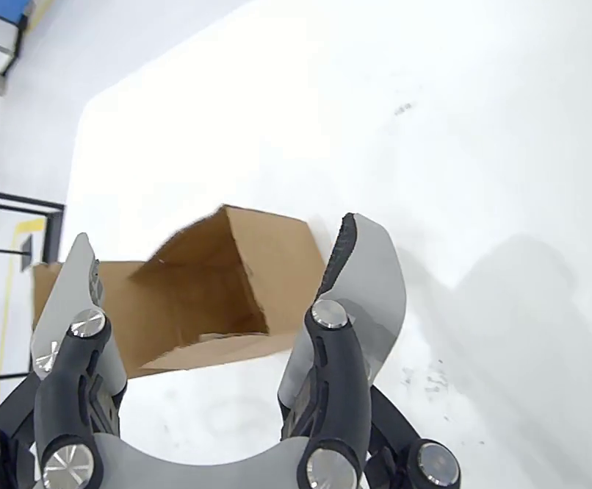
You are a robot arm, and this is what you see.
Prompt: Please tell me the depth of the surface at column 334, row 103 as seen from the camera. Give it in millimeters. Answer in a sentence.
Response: The depth of the surface at column 334, row 103 is 272 mm.

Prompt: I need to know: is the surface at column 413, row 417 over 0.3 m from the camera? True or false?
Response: false

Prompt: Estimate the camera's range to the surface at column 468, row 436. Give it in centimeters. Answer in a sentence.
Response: The distance between the lens and the surface at column 468, row 436 is 20.5 cm.

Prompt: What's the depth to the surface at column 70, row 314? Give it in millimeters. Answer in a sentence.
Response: From the lens, the surface at column 70, row 314 is about 83 mm away.

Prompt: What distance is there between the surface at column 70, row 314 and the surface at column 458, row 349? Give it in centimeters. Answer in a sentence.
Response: The surface at column 70, row 314 and the surface at column 458, row 349 sit about 20.1 cm from each other.

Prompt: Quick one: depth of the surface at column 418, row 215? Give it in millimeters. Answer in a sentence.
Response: Along the camera's viewing axis, the surface at column 418, row 215 is 232 mm out.

